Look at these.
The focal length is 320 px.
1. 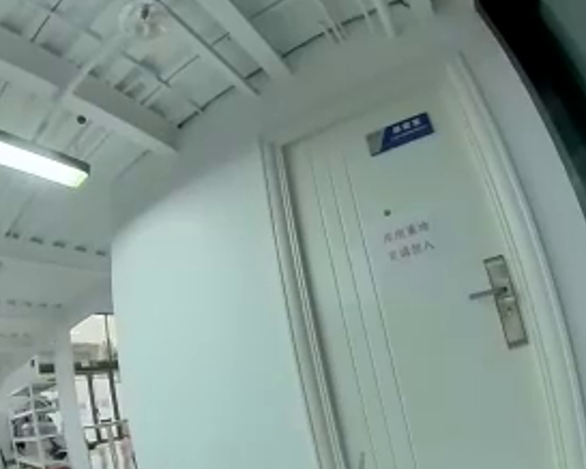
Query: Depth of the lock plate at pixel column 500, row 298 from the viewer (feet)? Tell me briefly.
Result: Around 3 feet.
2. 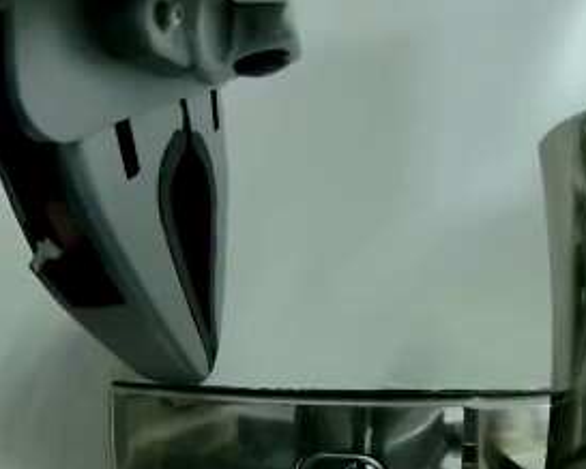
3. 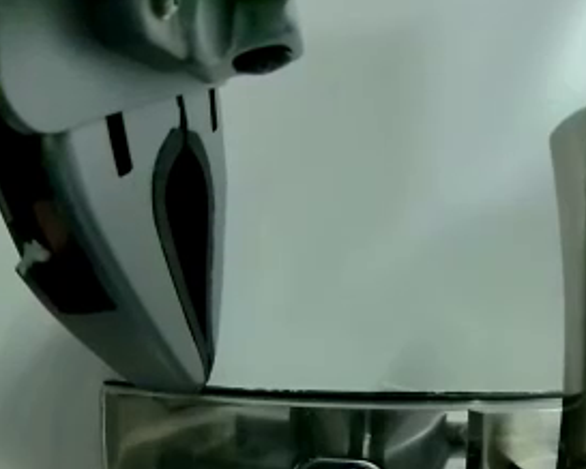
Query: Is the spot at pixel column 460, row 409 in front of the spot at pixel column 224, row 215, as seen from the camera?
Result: yes
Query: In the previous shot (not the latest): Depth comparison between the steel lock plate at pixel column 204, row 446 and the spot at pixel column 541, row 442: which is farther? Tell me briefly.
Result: The steel lock plate at pixel column 204, row 446 sits farther back.
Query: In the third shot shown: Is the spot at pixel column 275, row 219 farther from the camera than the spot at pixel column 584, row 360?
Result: yes
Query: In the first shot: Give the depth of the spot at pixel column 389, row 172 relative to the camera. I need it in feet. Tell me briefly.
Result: It's about 4 feet away.
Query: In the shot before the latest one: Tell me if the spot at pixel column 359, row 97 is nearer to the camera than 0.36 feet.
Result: no
